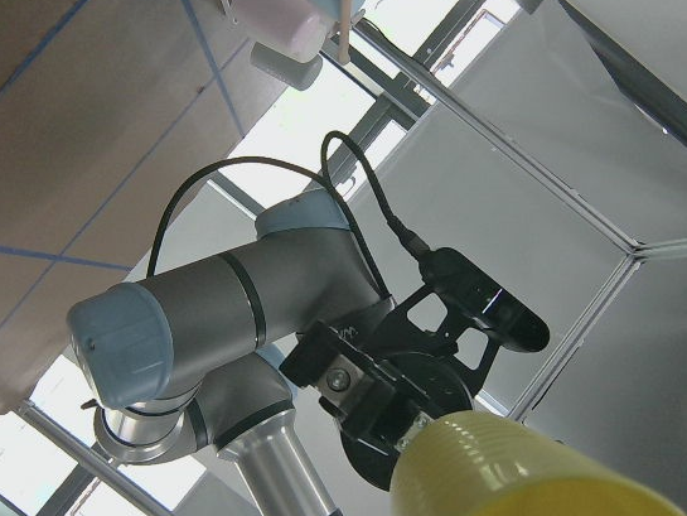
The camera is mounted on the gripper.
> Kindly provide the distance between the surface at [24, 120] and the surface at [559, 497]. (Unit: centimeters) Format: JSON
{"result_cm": 64.7}
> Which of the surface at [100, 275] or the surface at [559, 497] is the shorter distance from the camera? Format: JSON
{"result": "surface at [559, 497]"}
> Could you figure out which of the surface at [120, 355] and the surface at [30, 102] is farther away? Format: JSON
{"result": "surface at [30, 102]"}
